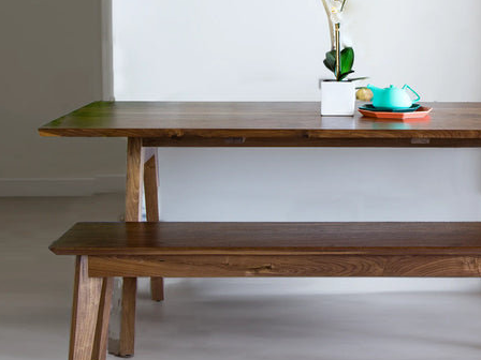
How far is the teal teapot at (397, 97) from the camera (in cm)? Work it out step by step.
Opposite edges: (370, 98), (420, 97)
Actual size ~ 17.3 cm
Size in the image = sqrt((420 - 370)**2 + (98 - 97)**2) = 50 px
Focal length ~ 910 px
Distance from the camera = focal length * actual size / size in the image = 910 * 17.3 / 50 = 314.9 cm
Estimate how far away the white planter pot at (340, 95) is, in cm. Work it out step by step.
Opposite edges: (334, 79), (334, 116)
Actual size ~ 13.1 cm
Size in the image = 116 - 79 = 37 px
Distance from the camera = focal length * actual size / size in the image = 910 * 13.1 / 37 = 322.2 cm
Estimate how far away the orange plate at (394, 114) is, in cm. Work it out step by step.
Opposite edges: (359, 113), (430, 113)
Actual size ~ 24.0 cm
Size in the image = 430 - 359 = 71 px
Distance from the camera = focal length * actual size / size in the image = 910 * 24.0 / 71 = 307.6 cm
